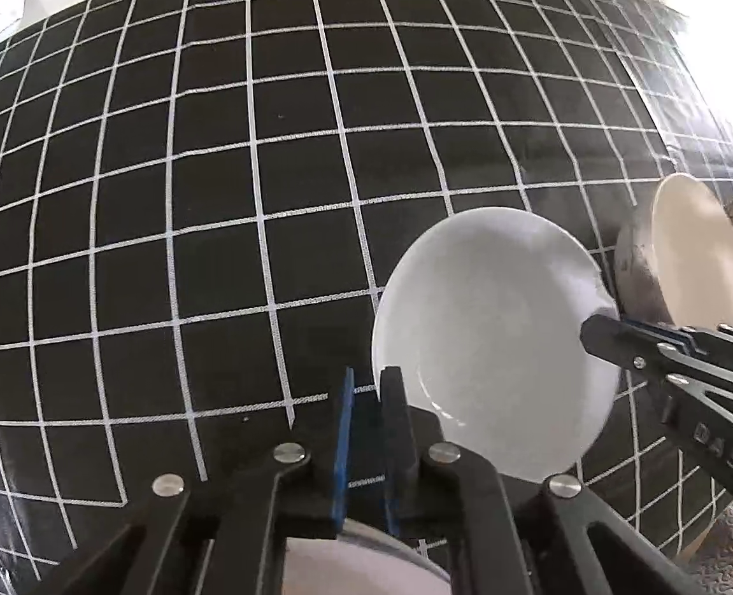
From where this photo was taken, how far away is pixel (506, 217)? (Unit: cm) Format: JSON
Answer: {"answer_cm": 16.5}
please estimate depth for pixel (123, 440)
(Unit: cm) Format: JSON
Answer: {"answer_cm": 17.8}
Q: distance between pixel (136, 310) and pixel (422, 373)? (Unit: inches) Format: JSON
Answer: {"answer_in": 6.2}
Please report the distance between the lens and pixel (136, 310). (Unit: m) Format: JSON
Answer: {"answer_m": 0.191}
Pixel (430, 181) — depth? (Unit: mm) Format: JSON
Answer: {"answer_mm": 225}
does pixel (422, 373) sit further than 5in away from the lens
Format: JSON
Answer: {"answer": true}
